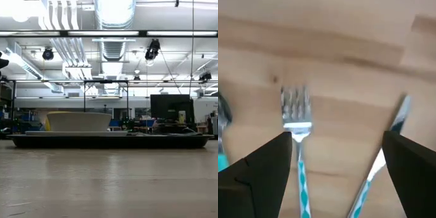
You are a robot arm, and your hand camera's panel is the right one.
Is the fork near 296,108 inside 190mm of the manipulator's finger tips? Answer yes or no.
Yes.

